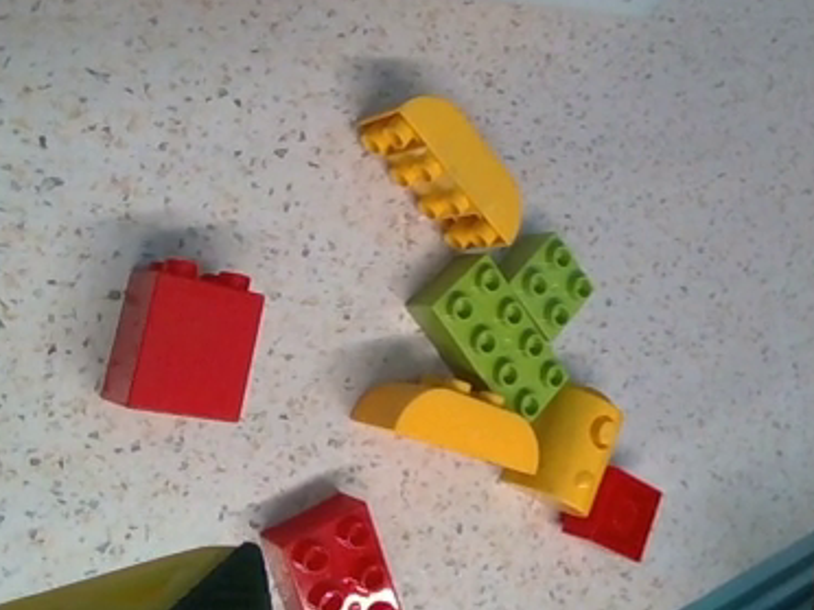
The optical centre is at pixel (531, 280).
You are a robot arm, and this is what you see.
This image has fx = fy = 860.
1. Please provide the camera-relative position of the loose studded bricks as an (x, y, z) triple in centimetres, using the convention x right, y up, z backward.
[-1.1, -1.6, -32.0]
